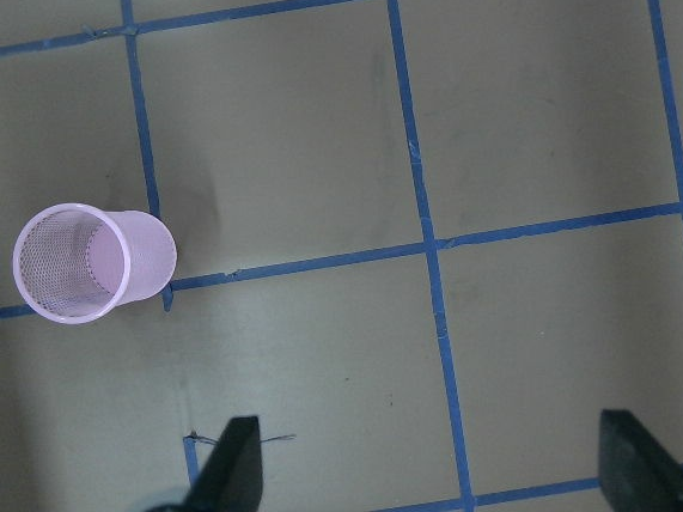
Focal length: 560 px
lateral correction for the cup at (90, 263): Left
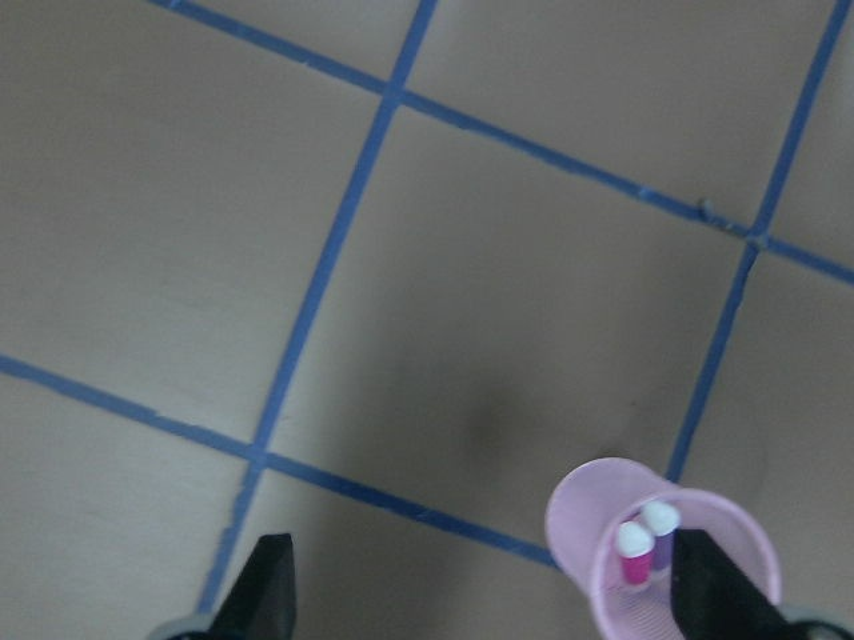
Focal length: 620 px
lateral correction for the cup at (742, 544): Right
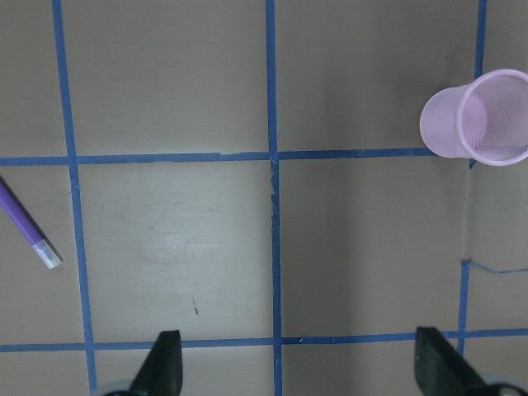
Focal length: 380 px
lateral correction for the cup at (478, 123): Right
